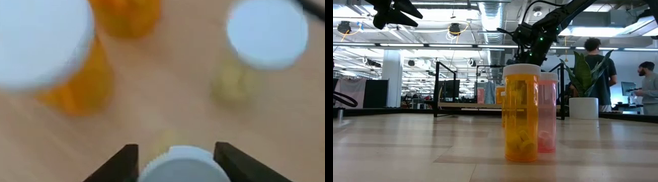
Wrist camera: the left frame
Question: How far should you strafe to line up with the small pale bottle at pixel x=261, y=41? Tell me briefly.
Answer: Around 27 millimetres to the right.

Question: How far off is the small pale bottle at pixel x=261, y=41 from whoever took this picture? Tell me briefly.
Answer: The depth is 106 millimetres.

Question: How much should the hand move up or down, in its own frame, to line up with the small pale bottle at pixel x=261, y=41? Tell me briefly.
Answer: The small pale bottle at pixel x=261, y=41 is 36 millimetres up.

